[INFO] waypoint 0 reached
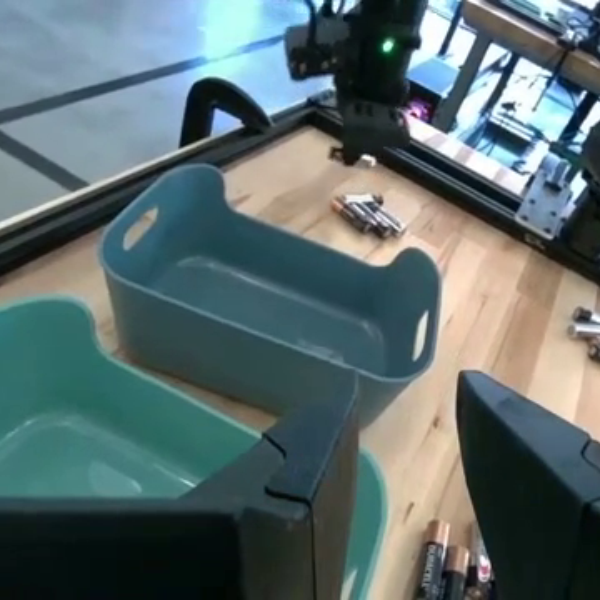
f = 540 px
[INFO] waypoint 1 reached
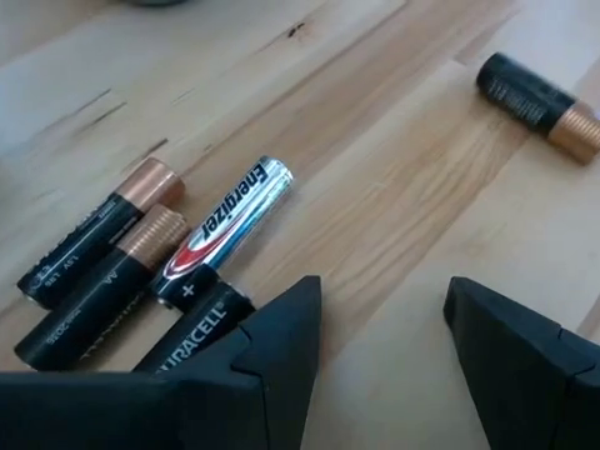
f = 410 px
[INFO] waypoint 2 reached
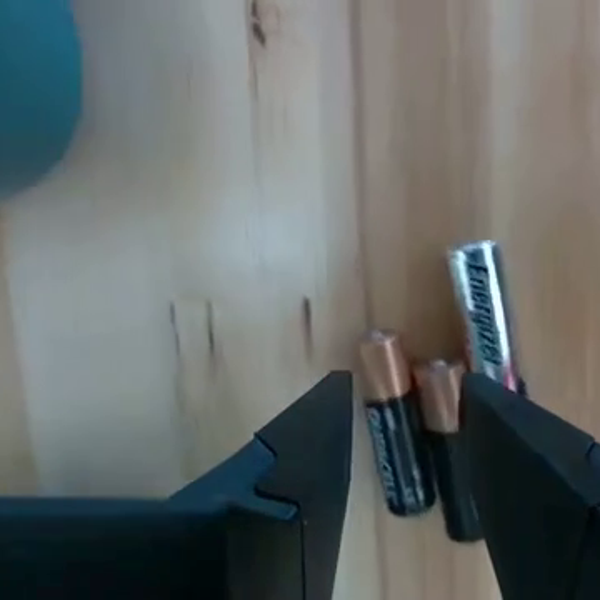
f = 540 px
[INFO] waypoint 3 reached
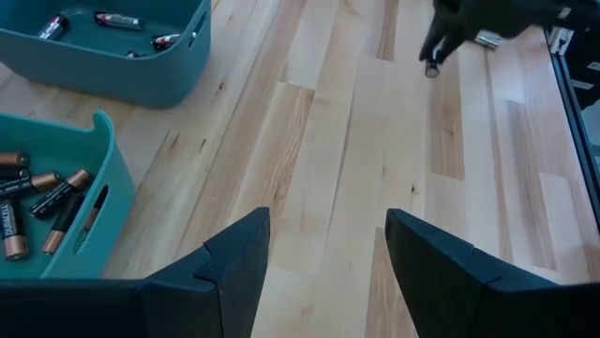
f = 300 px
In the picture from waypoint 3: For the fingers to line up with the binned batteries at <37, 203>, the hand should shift 22.2 cm left.
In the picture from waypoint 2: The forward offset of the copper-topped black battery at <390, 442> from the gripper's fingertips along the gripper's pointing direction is 2.1 cm.
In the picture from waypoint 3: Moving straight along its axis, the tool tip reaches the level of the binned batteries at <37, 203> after 12.0 cm.
